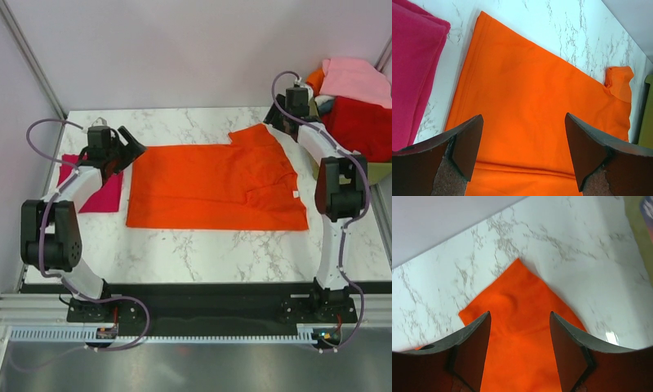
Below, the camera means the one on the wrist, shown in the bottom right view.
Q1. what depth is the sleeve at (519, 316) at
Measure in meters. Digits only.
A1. 0.247

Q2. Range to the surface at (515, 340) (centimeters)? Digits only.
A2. 25.0

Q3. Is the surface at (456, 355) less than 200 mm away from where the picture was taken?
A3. yes

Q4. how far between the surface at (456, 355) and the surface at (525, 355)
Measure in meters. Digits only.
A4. 0.188

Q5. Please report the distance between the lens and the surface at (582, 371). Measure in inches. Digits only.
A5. 2.8

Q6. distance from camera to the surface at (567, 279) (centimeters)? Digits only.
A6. 23.2

